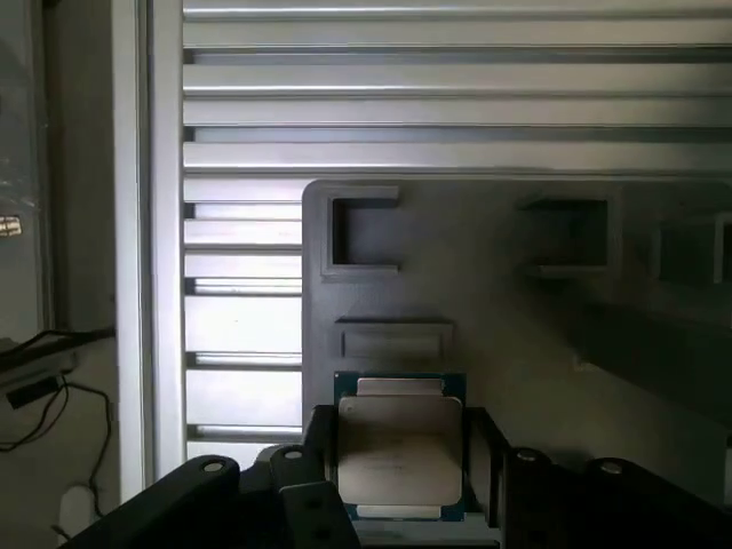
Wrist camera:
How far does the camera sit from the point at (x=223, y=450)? About 241 mm
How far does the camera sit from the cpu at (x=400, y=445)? About 137 mm
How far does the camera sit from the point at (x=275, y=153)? About 232 mm
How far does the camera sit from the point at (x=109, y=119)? About 1048 mm
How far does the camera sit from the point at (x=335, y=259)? About 199 mm
